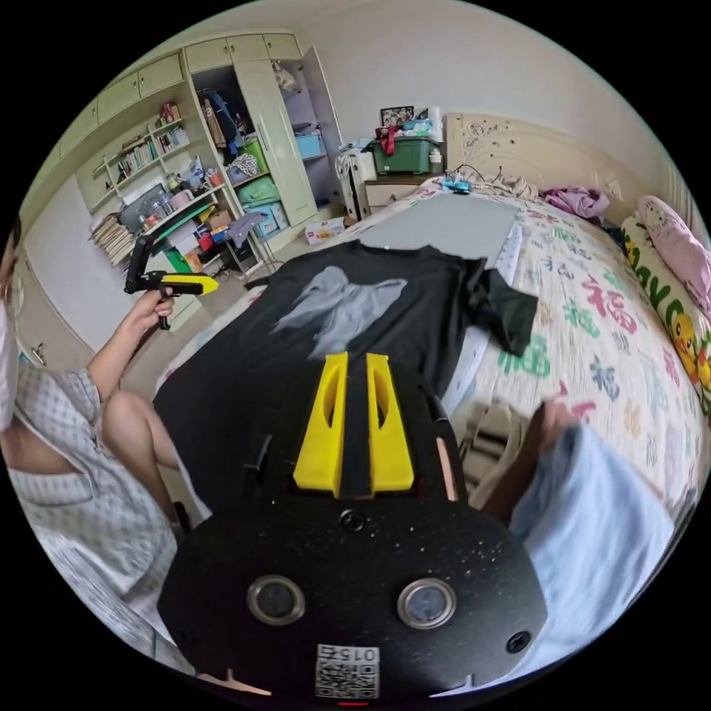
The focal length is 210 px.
Question: Tell me the distance from the viewpoint to the spot at [323, 251].
Answer: 86.5 cm

Question: The spot at [198, 462] and the spot at [202, 337]: how much farther off is the second one?
Answer: 29.4 cm

Question: Between the spot at [211, 253] and the spot at [367, 298], what's closest to the camera?
Answer: The spot at [367, 298]

Question: Less than 60 cm between the lens and the spot at [435, 202]? Reply YES or NO.
Answer: NO

Question: how far away is the spot at [509, 224] from the camera in this shot
Answer: 83.8 cm

